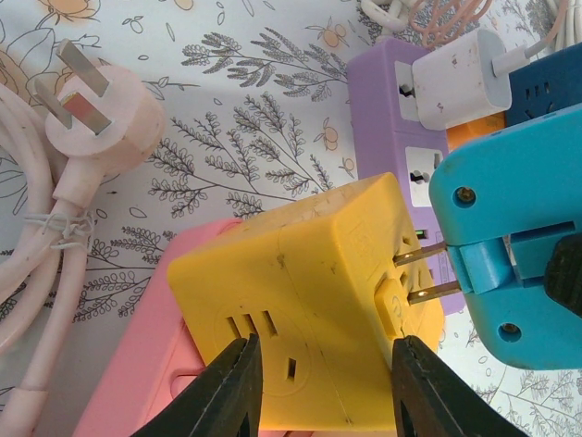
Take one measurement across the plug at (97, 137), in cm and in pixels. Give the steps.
Physical size ≈ 3.8 cm
Opposite edges: (41, 103), (139, 163)
Apparent size = √((139 - 41)² + (163 - 103)²) = 115 px
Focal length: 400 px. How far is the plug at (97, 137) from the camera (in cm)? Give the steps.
Distance = focal length · physical size / apparent size = 400 · 3.8 / 115 = 13.2 cm
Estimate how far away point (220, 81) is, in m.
0.19
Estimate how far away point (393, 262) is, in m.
0.12
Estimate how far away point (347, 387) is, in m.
0.10
